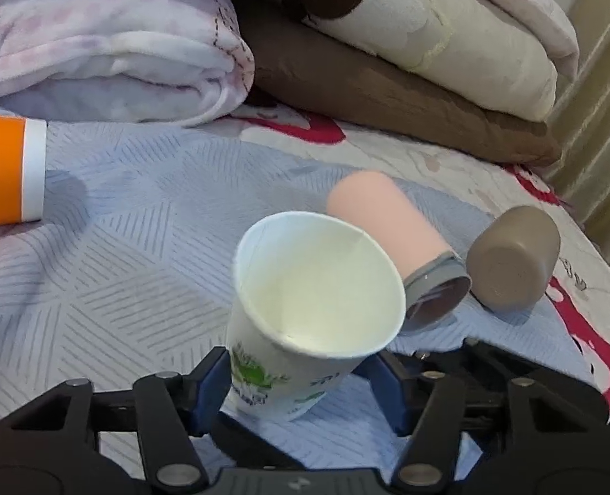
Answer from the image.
1. Give a pixel on a pink tumbler, and its distance along the optical axis in cm. If it isn't there, say "null".
391,229, 25 cm
2. Locate a tan cup and estimate the distance from the camera (cm). If it isn't there, say "null".
512,262, 29 cm
3. Is there a grey patterned bedspread in this image? Write 1 for yes and 0 for no.
1
4. Locate the white paper cup with one point. If it isn't there, say "null".
292,361
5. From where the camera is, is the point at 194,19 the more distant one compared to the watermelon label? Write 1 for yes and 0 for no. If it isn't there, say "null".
null
